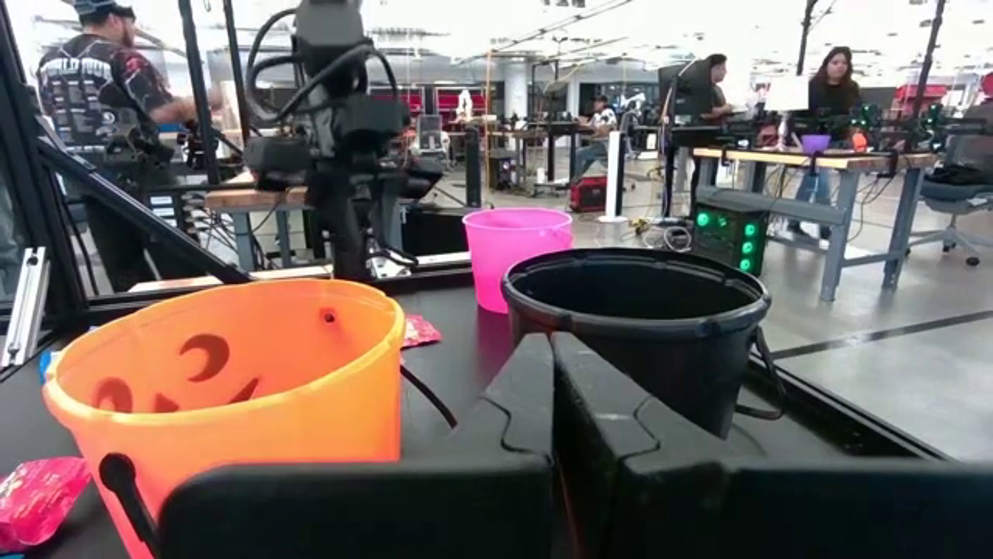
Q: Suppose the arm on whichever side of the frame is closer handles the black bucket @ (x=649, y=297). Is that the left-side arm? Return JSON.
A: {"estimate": "no"}
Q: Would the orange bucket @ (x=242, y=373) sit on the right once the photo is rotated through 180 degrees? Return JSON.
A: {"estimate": "yes"}
